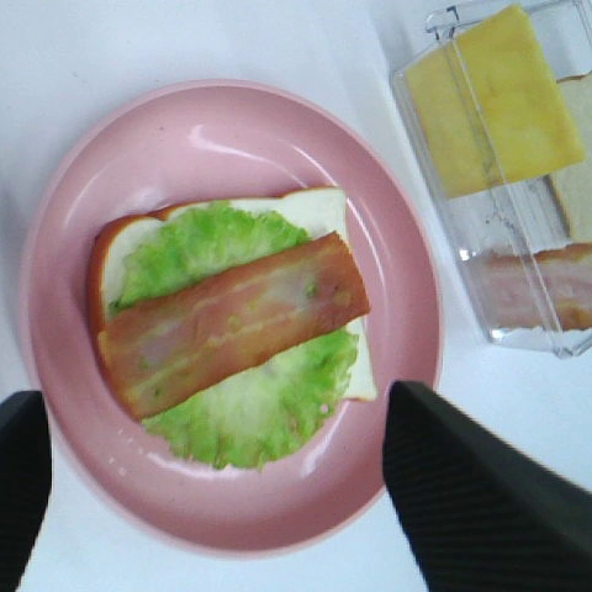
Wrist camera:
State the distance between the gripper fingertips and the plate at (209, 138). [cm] About 19.3 centimeters from the plate at (209, 138).
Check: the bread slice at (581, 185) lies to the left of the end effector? Nope.
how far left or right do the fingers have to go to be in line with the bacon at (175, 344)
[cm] 1.4 centimeters to the left.
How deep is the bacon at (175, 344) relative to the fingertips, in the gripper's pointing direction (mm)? About 117 millimeters.
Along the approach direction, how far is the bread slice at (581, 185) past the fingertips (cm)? Approximately 28.1 centimeters.
